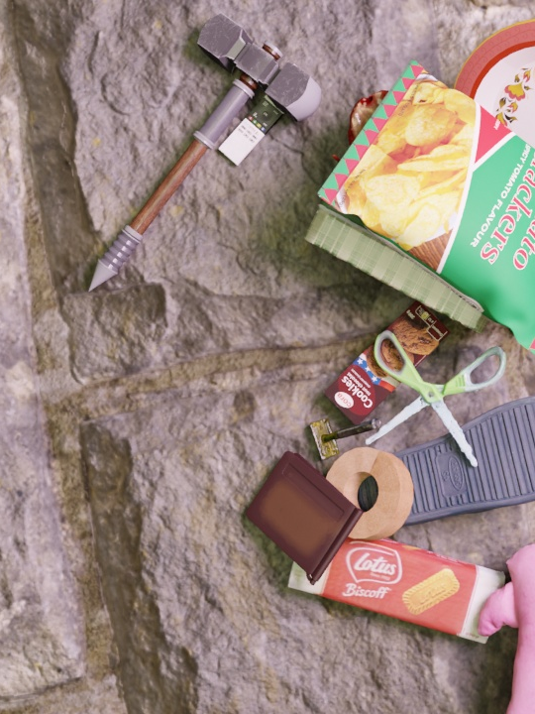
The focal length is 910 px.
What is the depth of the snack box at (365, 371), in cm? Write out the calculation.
Endpoints: (339, 410), (436, 314)
Actual span: about 14.6 cm
Apparent span = sqrt((436 - 339)^2 + (410 - 314)^2) = 136 px
Distance from the camera = focal length * actual span / apparent span = 910 * 14.6 / 136 = 97.7 cm
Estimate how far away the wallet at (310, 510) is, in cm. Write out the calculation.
Endpoints: (263, 482), (338, 551)
Actual span: about 10.6 cm
Apparent span = sqrt((338 - 263)^2 + (551 - 482)^2) = 102 px
Distance from the camera = focal length * actual span / apparent span = 910 * 10.6 / 102 = 94.6 cm
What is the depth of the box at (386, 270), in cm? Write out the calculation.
Endpoints: (312, 220), (484, 317)
Actual span: about 20.4 cm
Apparent span = sqrt((484 - 312)^2 + (317 - 220)^2) = 197 px
Distance from the camera = focal length * actual span / apparent span = 910 * 20.4 / 197 = 94.2 cm
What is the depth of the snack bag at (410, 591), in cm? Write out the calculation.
Endpoints: (288, 580), (487, 638)
Actual span: about 22.0 cm
Apparent span = sqrt((487 - 288)^2 + (638 - 580)^2) = 207 px
Distance from the camera = focal length * actual span / apparent span = 910 * 22.0 / 207 = 96.7 cm
